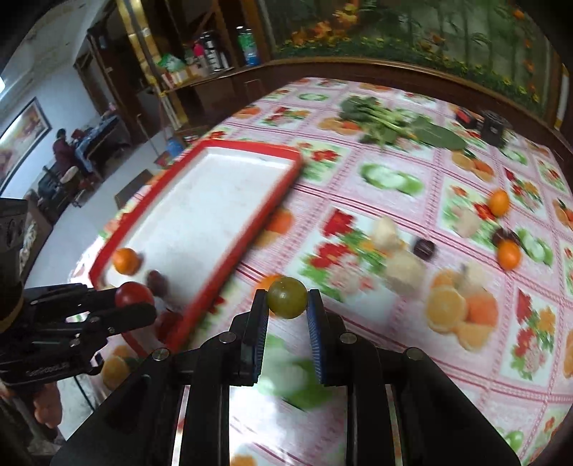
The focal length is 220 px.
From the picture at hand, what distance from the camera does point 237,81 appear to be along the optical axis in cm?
114.1

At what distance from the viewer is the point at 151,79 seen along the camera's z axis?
137.1 cm

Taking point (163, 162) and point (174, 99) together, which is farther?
point (163, 162)

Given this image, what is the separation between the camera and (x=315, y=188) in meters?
0.262

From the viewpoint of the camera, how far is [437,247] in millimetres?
183

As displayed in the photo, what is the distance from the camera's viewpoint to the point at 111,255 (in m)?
0.253

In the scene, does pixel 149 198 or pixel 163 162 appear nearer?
pixel 149 198

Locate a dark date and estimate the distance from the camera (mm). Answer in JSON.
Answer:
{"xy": [424, 247], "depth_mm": 171}

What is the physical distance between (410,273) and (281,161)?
0.735ft

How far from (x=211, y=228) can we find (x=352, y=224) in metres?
0.161

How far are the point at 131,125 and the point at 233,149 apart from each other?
374.8cm

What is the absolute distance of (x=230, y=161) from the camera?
1.087 feet

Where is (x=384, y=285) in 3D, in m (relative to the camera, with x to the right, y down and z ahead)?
(0.087, 0.041, 0.177)

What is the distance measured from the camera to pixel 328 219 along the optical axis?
23.0cm

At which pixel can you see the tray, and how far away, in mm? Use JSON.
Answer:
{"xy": [247, 232], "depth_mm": 210}

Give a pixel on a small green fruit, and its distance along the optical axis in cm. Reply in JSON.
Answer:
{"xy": [287, 292], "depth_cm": 10.9}

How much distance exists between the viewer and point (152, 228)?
0.913 ft

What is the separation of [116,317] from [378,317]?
0.194m

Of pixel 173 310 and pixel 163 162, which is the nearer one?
pixel 173 310

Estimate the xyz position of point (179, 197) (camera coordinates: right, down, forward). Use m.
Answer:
(-0.162, -0.064, 0.306)
